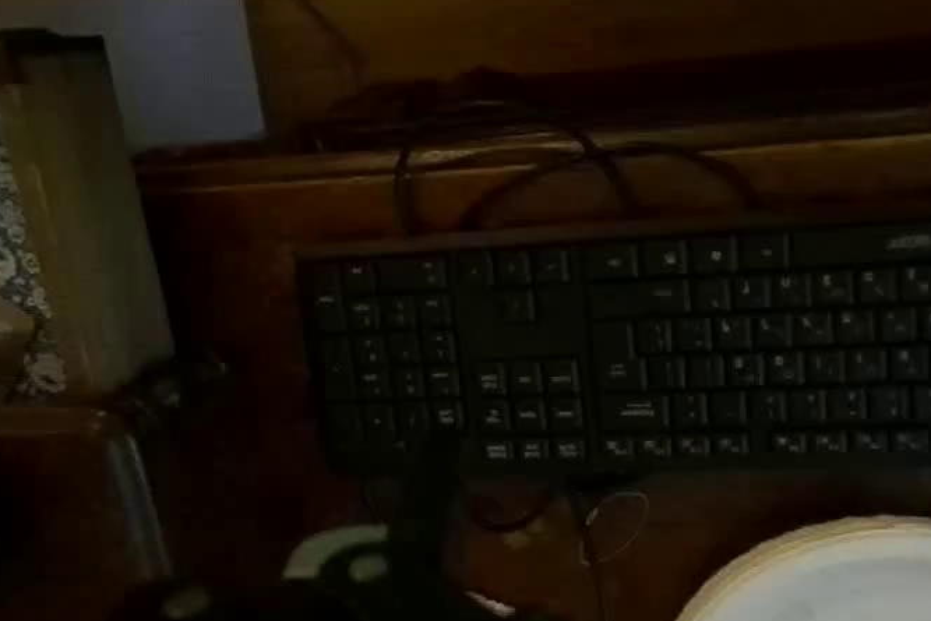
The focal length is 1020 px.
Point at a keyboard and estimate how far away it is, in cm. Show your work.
Pixel: (874, 334)
Edges: (768, 215), (783, 466)
Apparent size = sqrt((783 - 768)^2 + (466 - 215)^2) = 251 px
Actual size: about 12.4 cm
Depth = focal length * actual size / apparent size = 1020 * 12.4 / 251 = 50.4 cm
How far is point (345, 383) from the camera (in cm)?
54.3
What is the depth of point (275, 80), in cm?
144.4
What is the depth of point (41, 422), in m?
0.488
